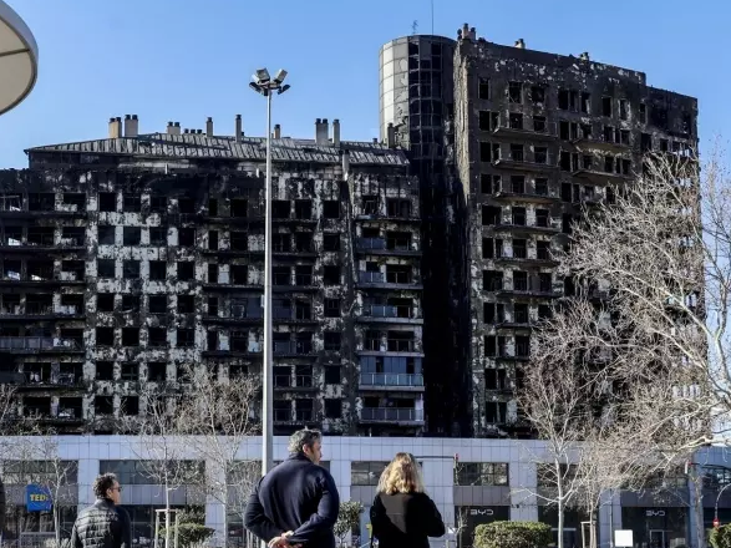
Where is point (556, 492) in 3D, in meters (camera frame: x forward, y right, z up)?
(77.89, 11.44, -13.12)

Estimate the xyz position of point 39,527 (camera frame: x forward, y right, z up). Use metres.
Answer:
(73.47, -18.48, -14.36)

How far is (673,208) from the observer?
32.2 meters

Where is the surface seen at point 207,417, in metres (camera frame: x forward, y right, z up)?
(74.92, -9.14, -8.31)

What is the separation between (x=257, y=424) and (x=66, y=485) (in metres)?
12.1

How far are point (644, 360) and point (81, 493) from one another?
4982cm

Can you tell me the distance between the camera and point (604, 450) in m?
52.3

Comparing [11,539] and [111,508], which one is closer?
[111,508]

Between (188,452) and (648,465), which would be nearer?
(648,465)

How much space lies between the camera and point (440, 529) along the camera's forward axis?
11353 millimetres

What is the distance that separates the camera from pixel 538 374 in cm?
7026

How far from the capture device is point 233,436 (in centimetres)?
6974

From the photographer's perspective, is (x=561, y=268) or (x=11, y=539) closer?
(x=561, y=268)

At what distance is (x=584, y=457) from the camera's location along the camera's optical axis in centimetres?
6464

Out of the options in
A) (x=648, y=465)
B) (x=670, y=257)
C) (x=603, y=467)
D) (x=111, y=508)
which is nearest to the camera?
(x=111, y=508)

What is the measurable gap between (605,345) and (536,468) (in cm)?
4690

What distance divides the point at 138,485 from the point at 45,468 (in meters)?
5.46

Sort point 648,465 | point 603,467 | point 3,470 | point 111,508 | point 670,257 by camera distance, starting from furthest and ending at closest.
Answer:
point 3,470 > point 603,467 > point 648,465 > point 670,257 > point 111,508

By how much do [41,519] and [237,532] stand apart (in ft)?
36.7

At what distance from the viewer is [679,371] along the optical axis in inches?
1303

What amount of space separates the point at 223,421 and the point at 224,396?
1.99 meters

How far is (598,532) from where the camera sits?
3111 inches

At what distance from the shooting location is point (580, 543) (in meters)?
79.6
